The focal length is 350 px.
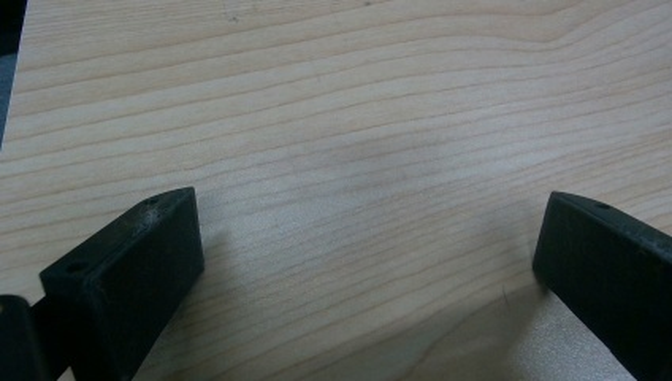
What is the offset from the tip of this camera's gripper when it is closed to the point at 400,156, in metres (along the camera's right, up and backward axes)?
(0.012, 0.019, -0.005)

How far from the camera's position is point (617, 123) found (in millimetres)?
124

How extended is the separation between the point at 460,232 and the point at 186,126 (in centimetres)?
10.1

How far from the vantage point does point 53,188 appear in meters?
0.113

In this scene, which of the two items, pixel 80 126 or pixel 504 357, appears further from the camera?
pixel 80 126

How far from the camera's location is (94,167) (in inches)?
4.58

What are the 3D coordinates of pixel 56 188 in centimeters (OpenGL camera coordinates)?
(-9.3, 0.1, -11.3)

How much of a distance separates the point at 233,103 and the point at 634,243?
0.121 metres

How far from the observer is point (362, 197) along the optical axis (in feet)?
0.368

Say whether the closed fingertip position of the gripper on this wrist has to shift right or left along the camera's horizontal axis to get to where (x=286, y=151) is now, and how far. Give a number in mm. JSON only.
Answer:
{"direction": "left", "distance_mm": 27}

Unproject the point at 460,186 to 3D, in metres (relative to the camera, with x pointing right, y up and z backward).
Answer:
(0.041, 0.001, -0.114)

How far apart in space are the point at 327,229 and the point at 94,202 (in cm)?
7.6

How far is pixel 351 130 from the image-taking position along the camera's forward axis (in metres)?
0.123

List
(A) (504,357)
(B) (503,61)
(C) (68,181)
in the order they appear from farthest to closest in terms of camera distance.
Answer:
(B) (503,61) → (C) (68,181) → (A) (504,357)

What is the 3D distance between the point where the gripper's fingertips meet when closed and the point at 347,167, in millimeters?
17

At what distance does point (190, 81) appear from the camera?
5.22 inches

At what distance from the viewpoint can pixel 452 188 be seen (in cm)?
11.4

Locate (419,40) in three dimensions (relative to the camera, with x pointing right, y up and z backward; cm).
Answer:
(3.4, 6.2, -14.2)

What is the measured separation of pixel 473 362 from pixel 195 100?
0.125m

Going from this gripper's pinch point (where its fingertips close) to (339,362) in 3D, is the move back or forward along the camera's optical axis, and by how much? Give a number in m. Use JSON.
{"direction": "back", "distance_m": 0.022}

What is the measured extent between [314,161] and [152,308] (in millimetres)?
66

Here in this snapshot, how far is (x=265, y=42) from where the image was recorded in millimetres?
142

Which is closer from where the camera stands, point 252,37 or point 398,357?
point 398,357

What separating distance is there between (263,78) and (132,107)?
0.163 feet

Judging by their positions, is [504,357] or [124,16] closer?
[504,357]

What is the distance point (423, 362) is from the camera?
0.092 metres

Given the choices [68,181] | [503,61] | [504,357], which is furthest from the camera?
[503,61]
